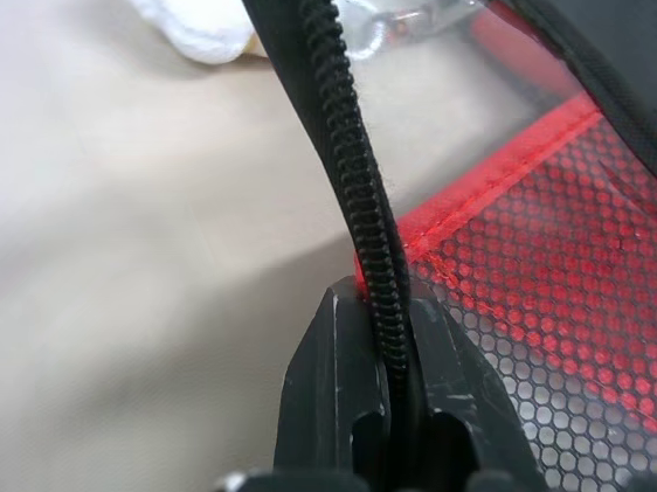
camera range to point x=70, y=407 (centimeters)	9.8
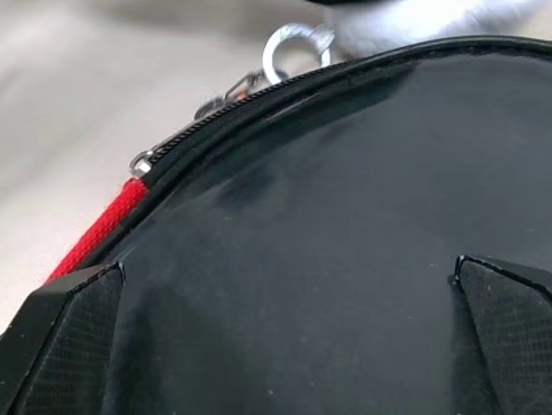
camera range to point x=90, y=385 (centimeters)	7.9
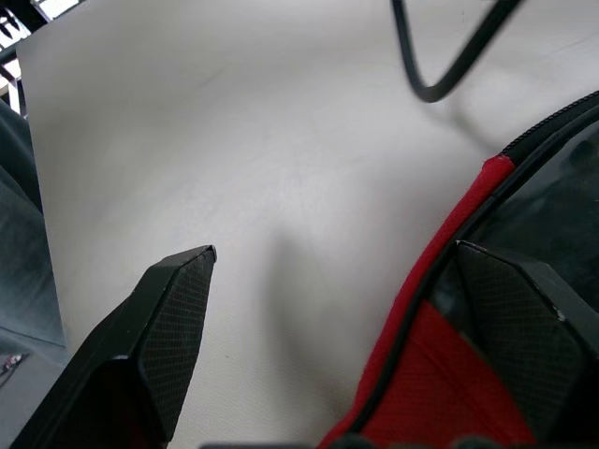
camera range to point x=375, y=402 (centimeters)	9.0
